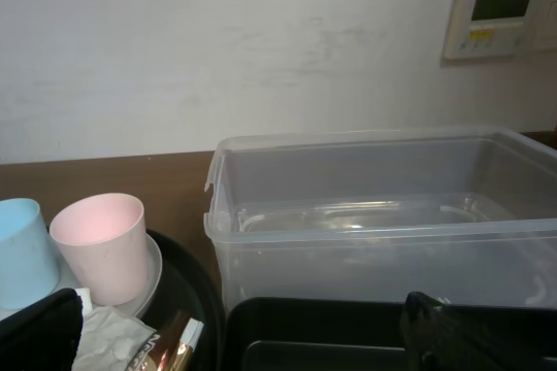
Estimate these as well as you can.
(1) sideways offset the blue cup at pixel [7, 241] vs gripper
Solution: 7.3 in to the left
(2) How far is the blue cup at pixel [7, 241] in front of your fingers, counting only the direction they point?
Solution: 5.9 in
